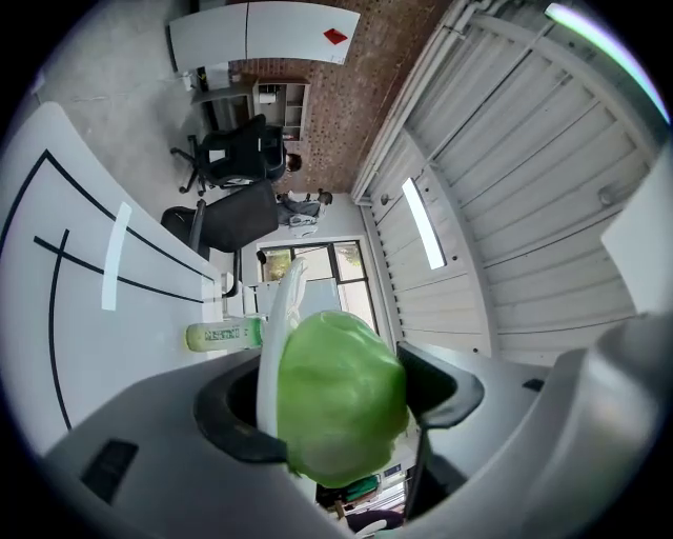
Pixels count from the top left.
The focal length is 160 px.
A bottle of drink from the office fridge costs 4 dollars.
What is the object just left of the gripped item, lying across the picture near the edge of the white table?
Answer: A bottle
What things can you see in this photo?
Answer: Gripper, green object, bottle, tables, office chairs, people, window, ceiling lights
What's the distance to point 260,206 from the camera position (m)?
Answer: 0.813
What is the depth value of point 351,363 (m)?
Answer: 0.083
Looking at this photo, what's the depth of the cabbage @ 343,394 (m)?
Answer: 0.078
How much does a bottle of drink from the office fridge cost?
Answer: 4 dollars
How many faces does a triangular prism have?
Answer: A triangular prism has five faces.
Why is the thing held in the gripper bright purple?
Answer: It isn't purple; the thing in the gripper is green.
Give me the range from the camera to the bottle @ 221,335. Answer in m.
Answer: 0.260
